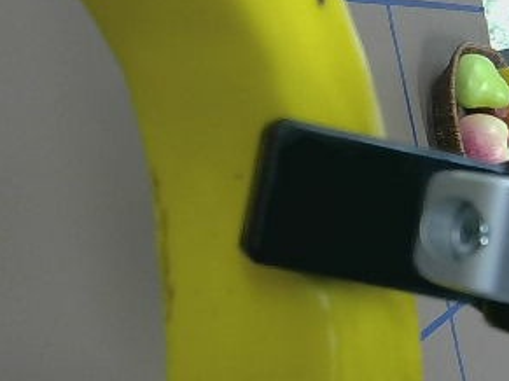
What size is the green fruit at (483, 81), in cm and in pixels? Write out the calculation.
True size: about 7.0 cm
Edges: (483, 56), (483, 107)
Size in the image = 107 - 56 = 51 px
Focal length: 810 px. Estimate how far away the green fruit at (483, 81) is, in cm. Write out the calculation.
Distance from the camera = focal length * true size / size in the image = 810 * 7.0 / 51 = 111.2 cm
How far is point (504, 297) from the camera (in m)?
0.110
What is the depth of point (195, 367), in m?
0.148
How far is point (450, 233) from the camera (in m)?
0.113
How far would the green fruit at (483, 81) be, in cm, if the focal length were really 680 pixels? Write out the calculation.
Distance from the camera = focal length * true size / size in the image = 680 * 7.0 / 51 = 93.3 cm
